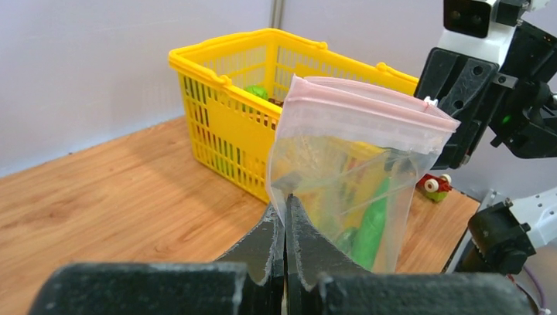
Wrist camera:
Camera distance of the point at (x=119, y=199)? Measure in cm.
63.1cm.
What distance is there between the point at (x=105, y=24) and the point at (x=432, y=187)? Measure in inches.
29.9in.
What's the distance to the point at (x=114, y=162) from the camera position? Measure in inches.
28.1in.
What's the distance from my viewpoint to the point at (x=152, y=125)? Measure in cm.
86.5cm.
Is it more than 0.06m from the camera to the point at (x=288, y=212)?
Yes.
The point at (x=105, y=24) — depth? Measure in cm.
67.7cm.
